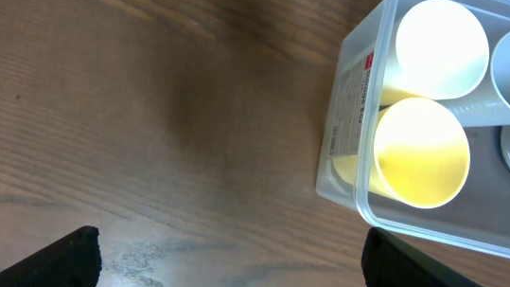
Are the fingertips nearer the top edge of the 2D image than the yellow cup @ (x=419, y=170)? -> No
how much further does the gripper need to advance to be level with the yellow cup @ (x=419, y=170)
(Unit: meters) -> About 0.136 meters
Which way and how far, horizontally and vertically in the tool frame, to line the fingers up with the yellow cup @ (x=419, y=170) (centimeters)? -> Right: 15.4 centimeters, down: 6.1 centimeters
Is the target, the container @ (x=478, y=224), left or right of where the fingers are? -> Right
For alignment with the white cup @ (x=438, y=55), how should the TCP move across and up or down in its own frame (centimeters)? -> Right: 15.8 centimeters, up: 2.5 centimeters
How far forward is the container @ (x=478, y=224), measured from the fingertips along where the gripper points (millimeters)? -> About 169 millimeters
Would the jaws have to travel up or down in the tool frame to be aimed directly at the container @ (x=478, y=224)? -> Down
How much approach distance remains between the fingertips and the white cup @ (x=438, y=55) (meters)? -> About 0.160 meters
